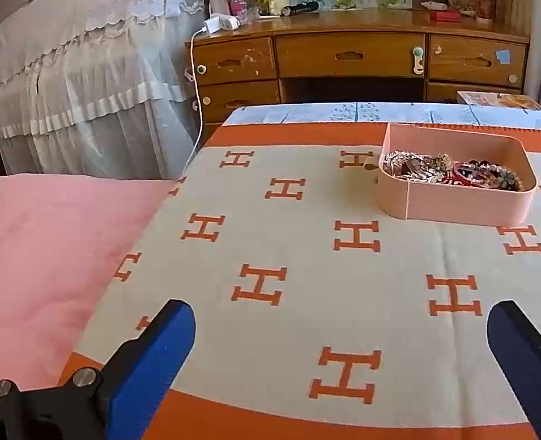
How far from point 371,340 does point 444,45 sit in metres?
0.984

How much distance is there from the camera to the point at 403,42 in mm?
910

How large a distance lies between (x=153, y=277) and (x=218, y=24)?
111.9cm

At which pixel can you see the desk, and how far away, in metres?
[356, 46], 0.972 metres

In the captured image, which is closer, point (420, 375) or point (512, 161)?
point (420, 375)

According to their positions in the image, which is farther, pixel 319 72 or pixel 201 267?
pixel 319 72

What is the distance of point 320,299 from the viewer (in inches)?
11.53

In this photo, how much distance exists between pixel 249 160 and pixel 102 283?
0.328m

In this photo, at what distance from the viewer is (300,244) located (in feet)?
1.144

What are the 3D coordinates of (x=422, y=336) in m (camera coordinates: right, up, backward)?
(0.114, -0.093, -0.242)

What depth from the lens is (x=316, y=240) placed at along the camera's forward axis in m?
0.349

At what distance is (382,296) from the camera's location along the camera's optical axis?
281mm

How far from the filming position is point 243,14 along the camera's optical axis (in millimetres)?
1314

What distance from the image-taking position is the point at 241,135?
0.564 meters

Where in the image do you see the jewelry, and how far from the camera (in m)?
(446, 169), 0.363 m

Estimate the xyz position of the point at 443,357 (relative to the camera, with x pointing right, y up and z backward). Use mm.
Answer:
(124, -105, -223)

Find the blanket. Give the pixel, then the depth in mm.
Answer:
(396,274), 294 mm

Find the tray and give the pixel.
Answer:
(452,206)

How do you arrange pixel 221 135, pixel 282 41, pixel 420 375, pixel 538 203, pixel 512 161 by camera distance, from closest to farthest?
pixel 420 375
pixel 538 203
pixel 512 161
pixel 221 135
pixel 282 41

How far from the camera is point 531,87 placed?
2.700ft

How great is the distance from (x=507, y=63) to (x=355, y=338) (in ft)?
3.431
